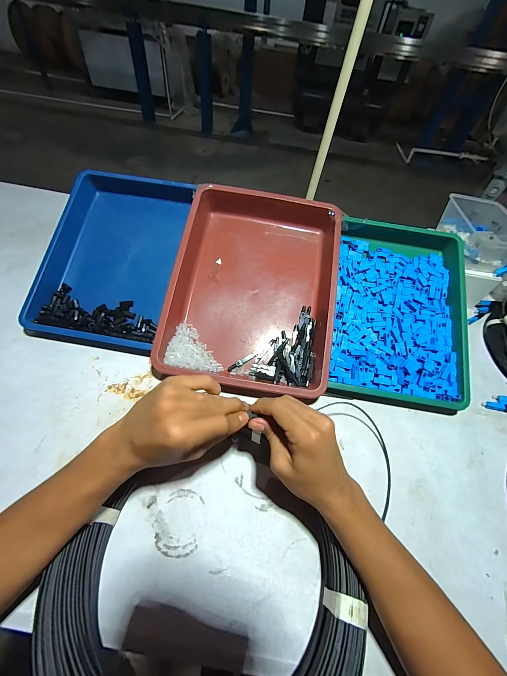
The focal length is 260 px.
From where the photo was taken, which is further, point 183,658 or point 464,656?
point 183,658

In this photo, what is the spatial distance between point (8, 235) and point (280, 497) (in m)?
0.765

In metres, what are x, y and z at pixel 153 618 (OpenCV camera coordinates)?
(-0.140, 0.391, 0.367)

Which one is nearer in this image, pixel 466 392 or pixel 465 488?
pixel 465 488

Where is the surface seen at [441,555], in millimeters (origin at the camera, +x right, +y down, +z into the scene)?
(221, 255, 309)

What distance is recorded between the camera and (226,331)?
454 millimetres

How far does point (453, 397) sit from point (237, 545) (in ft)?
1.236

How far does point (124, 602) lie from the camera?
26.0cm

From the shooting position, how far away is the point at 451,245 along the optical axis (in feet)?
1.608

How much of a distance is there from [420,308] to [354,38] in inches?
17.69

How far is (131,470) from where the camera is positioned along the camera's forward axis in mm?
246

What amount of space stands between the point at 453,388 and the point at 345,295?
8.81 inches

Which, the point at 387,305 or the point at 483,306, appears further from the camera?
the point at 483,306

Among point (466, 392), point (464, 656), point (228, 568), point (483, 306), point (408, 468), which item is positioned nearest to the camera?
point (464, 656)

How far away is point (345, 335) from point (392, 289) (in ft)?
0.440

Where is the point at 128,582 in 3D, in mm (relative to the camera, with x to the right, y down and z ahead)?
(-128, 251, 270)

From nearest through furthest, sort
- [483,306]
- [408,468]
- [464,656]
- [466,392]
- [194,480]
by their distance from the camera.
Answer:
[464,656], [194,480], [408,468], [466,392], [483,306]

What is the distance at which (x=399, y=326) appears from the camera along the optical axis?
0.458 metres

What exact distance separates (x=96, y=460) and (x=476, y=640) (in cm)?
35.8

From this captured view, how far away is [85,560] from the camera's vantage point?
0.822ft

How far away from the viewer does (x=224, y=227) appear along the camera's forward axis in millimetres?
503

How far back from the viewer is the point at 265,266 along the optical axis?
0.492m

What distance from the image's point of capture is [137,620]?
1.184 ft
